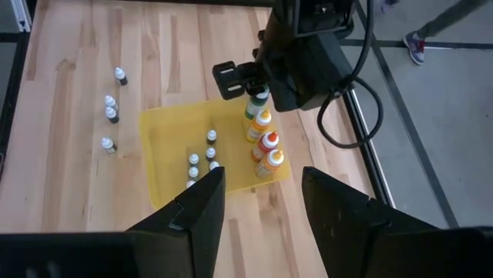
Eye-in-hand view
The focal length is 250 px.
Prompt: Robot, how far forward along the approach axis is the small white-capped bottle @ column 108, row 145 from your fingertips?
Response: 13.1 in

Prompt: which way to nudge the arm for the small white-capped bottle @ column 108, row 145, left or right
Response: left

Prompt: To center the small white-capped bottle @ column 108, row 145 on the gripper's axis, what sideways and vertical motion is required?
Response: left by 10.3 in, down by 4.7 in

